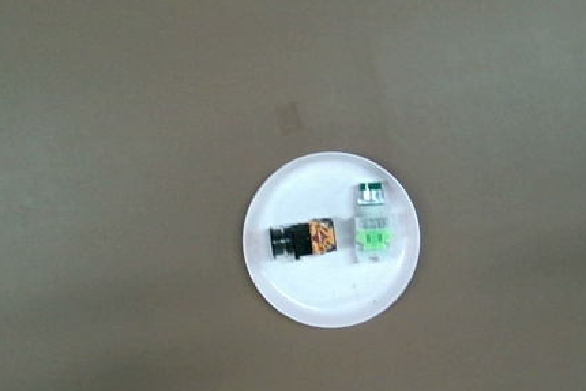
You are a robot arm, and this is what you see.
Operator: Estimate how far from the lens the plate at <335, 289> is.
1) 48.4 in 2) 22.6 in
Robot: 2
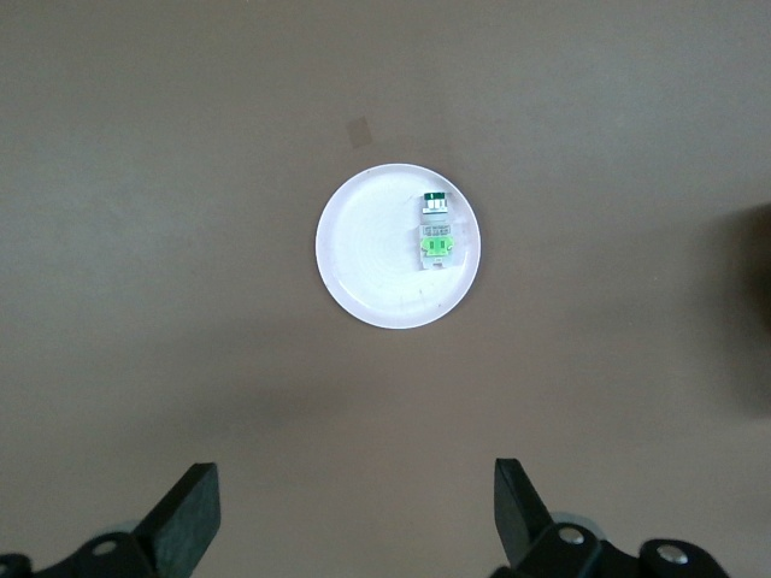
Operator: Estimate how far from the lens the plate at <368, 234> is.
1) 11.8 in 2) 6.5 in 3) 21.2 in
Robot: 3
